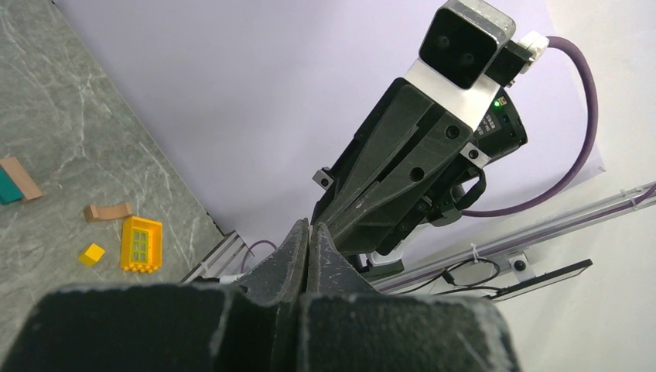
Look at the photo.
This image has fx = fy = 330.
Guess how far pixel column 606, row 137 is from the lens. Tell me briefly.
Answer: The camera depth at pixel column 606, row 137 is 729 millimetres.
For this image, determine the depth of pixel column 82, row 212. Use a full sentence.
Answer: By my estimate, pixel column 82, row 212 is 608 millimetres from the camera.
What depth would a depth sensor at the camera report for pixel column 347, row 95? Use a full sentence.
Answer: In this image, the depth of pixel column 347, row 95 is roughly 738 millimetres.
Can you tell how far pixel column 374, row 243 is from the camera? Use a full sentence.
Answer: In camera coordinates, pixel column 374, row 243 has a depth of 225 millimetres.
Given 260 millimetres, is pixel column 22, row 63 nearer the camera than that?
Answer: no
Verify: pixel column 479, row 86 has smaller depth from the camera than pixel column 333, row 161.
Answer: yes
